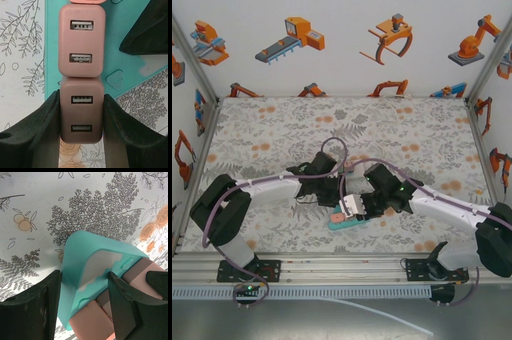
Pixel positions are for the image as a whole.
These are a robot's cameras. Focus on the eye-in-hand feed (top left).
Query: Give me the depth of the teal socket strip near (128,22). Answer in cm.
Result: approximately 16 centimetres
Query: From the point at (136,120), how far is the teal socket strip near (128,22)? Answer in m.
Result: approximately 0.09 metres
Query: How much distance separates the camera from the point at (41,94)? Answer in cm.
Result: approximately 20 centimetres
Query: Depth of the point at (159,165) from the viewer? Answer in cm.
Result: approximately 4 centimetres
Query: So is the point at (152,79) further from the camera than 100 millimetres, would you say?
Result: yes
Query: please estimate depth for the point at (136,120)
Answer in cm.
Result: approximately 10 centimetres
